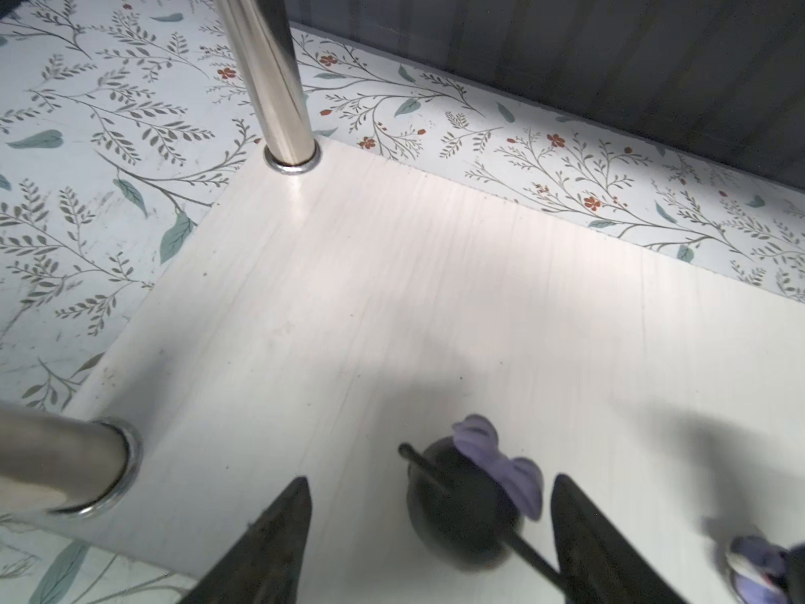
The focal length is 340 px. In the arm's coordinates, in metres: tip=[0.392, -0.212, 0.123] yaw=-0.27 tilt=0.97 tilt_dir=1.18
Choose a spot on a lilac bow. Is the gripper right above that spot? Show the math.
Lilac bow: at (515, 472)
Where the gripper would land: (426, 498)
Gap right in the picture ≈ 0.023 m
Gap up in the picture ≈ 0.005 m
Picture right, in the arm's axes = (cos(yaw), sin(yaw)) = (cos(-0.27), sin(-0.27)) = (0.964, -0.267)
Picture up, in the arm's axes = (-sin(yaw), cos(yaw)) = (0.267, 0.964)
Move = gap right · picture right + gap up · picture up = 0.023 · (0.964, -0.267) + 0.005 · (0.267, 0.964) = (0.024, -0.001) m
Target = tip + move = (0.392, -0.212) + (0.024, -0.001) = (0.416, -0.213) m
Distance to move = √(0.024² + (-0.001)²) = 0.024 m
Lined up (within 0.02 m)? 0.024 ≥ 0.02, so no
